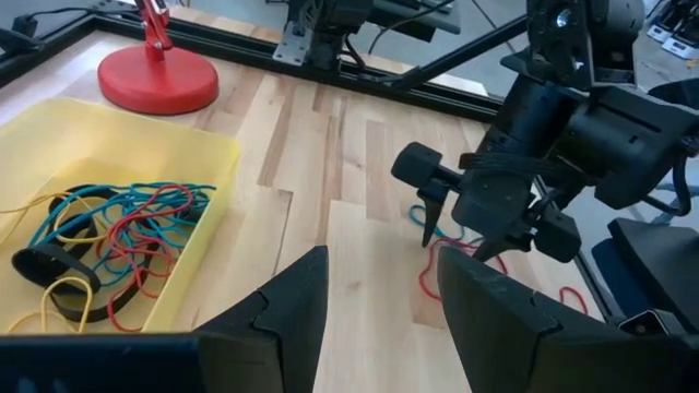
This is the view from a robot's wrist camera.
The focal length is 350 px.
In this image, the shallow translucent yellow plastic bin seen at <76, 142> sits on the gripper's left.
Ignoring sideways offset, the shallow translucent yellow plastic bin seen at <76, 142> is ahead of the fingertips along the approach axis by 0.263 metres.
